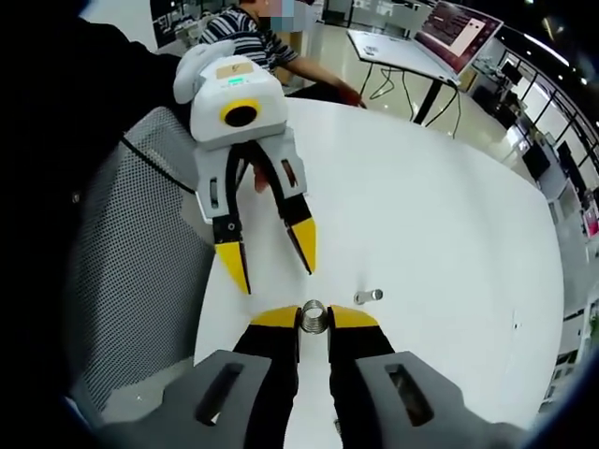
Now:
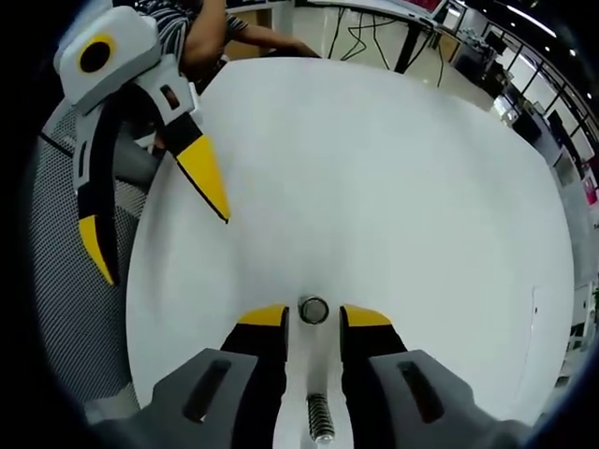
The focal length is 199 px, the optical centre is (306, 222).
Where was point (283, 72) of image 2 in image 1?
[334, 120]
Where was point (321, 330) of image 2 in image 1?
hidden
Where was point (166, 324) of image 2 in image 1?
[249, 317]
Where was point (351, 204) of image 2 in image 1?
[386, 240]
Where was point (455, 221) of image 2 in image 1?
[452, 254]
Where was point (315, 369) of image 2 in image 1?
hidden
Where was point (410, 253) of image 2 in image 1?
[420, 274]
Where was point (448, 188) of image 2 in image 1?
[450, 231]
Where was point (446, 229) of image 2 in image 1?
[445, 260]
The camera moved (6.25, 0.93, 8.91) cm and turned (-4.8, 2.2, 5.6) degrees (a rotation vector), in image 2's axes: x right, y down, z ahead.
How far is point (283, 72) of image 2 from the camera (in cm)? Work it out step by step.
Same point in image 1: (334, 120)
Lens distortion: too large to triangulate
Estimated depth ≈ 27.1 cm
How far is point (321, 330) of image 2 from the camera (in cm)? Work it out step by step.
Same point in image 1: hidden, so can't triangulate
Estimated depth ≈ 13.9 cm
